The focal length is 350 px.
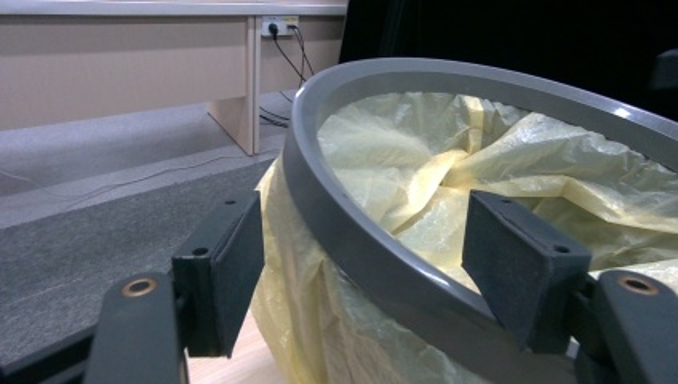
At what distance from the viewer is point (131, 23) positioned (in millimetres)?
1171

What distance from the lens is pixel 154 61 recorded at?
1.283 meters

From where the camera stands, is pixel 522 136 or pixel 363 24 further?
pixel 363 24

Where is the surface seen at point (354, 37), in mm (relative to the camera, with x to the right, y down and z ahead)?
(64, -646, 1444)

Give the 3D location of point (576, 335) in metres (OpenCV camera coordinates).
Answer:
(0.046, 0.027, 0.066)

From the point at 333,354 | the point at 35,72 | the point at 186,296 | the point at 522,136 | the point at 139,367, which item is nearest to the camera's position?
the point at 139,367

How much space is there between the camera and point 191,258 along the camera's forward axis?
0.226 feet

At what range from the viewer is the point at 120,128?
5.966ft

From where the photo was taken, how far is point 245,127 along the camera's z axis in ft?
5.711

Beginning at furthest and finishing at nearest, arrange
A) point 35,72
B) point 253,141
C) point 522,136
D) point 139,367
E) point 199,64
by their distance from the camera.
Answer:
point 253,141, point 199,64, point 35,72, point 522,136, point 139,367

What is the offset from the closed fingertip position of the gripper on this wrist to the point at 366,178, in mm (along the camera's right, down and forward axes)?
(9, -16, 110)

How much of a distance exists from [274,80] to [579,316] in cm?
168.9

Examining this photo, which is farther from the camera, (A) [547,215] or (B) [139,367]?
(A) [547,215]

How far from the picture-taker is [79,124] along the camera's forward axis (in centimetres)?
179.3

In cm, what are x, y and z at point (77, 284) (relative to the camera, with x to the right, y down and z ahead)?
(-82.1, 28.8, 108.1)

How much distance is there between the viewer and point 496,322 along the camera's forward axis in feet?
0.271

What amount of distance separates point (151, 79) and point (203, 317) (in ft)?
4.880

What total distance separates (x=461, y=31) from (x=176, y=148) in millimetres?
1414

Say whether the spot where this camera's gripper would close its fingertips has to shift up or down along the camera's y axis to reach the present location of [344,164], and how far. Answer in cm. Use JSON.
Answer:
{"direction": "up", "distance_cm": 2.5}

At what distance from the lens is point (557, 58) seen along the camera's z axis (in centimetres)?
108.8

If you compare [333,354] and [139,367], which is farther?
[333,354]

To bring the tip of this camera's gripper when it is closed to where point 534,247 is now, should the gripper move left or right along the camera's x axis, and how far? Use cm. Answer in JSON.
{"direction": "right", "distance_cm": 3.1}

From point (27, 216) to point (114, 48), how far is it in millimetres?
694

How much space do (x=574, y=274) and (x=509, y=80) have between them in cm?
24.7

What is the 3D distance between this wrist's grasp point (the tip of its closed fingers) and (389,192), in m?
0.119

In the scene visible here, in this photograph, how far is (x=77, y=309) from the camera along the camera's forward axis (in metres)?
1.014

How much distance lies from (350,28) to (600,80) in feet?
2.958
